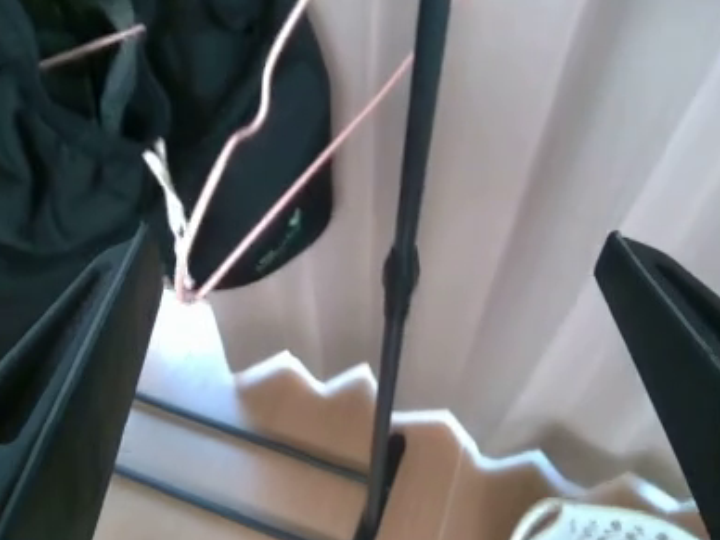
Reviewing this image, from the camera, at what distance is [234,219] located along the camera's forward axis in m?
0.67

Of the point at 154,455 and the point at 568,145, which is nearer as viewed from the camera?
the point at 568,145

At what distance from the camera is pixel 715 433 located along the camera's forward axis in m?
0.12

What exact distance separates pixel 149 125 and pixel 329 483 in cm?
92.7

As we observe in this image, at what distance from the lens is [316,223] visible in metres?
0.75

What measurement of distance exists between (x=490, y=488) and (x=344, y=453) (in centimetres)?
31.0

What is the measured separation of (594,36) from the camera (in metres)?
0.59

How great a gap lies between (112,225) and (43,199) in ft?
0.21

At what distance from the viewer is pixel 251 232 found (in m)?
0.69

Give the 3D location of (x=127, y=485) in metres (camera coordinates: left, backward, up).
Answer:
(0.480, -1.219, -0.445)

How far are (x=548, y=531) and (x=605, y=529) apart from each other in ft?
0.39

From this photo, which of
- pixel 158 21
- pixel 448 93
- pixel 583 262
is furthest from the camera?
pixel 583 262

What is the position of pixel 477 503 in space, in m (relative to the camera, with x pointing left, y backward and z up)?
(-0.240, -1.222, -0.474)

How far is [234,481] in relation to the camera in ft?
4.05

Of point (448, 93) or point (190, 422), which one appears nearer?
point (448, 93)

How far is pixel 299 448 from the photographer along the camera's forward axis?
127.7 cm

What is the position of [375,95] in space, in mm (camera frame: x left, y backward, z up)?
(-19, -723, 207)

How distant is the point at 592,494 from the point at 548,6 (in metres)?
0.99

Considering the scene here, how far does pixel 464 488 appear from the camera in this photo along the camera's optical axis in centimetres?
124.1

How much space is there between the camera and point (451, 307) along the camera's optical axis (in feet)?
3.18

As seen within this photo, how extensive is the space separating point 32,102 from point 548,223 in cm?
59.4

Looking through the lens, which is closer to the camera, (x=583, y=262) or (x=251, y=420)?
(x=583, y=262)

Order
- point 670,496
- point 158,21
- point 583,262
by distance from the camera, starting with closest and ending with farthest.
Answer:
point 158,21 < point 583,262 < point 670,496
